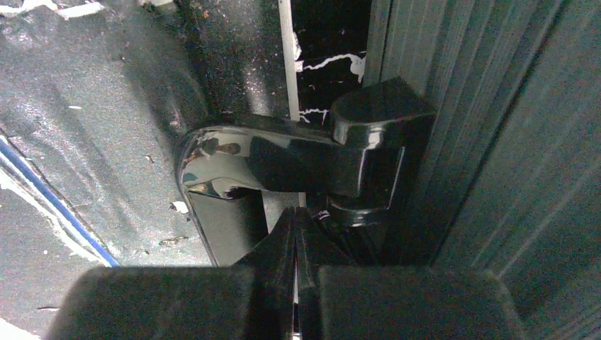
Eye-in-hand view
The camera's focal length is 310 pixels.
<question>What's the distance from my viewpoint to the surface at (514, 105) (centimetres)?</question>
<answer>Around 4.6 cm.</answer>
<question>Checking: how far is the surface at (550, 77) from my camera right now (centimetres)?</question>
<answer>Around 4.0 cm.</answer>
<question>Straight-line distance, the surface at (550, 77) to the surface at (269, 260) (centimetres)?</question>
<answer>Around 6.9 cm.</answer>
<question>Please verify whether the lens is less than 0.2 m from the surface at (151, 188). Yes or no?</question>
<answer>Yes.</answer>
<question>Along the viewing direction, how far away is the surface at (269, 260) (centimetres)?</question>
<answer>Around 8.2 cm.</answer>
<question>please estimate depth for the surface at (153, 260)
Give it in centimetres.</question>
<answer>Around 14.3 cm.</answer>
